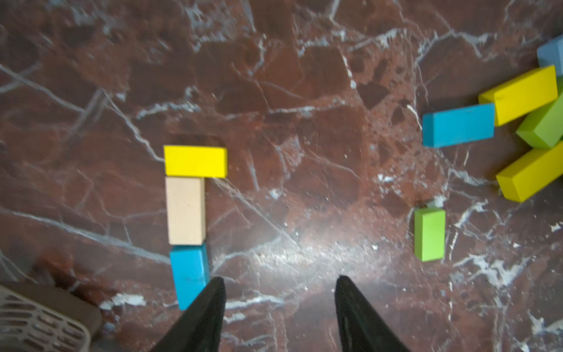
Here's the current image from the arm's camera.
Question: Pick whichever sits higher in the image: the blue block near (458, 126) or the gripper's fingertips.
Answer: the blue block near (458, 126)

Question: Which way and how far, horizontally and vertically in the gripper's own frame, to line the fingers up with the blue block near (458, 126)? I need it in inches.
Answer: 6.5 in to the right, 1.7 in up

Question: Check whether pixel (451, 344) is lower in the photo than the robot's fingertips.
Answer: yes

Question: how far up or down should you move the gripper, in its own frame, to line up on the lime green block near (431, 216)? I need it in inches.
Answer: 1.5 in down

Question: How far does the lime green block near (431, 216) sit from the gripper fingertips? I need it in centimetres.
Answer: 18.5 cm

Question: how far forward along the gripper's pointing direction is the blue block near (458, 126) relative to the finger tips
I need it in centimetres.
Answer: 12.0 cm

